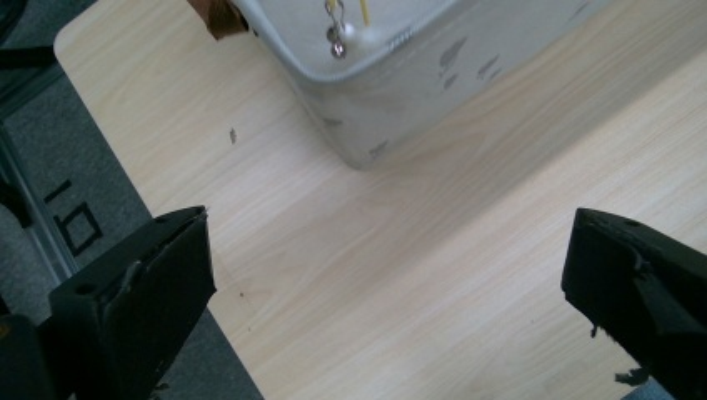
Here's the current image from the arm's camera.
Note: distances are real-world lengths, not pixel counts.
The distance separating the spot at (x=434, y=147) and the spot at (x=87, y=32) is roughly 39.0 cm.
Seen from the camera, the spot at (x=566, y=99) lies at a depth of 31.9 cm.
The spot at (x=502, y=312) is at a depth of 30.9 cm.
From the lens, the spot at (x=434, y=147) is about 32.9 cm away.
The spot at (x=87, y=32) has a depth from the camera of 38.9 cm.
